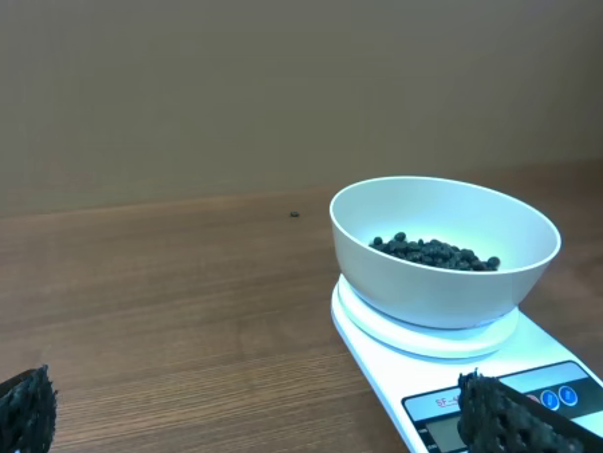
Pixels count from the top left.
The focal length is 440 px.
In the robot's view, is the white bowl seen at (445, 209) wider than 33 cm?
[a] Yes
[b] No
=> b
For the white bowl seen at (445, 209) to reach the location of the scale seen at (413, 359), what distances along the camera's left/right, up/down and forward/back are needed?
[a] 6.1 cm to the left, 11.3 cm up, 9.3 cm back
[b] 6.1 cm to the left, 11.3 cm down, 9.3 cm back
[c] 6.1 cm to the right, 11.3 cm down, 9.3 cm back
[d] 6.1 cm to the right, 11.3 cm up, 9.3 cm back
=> b
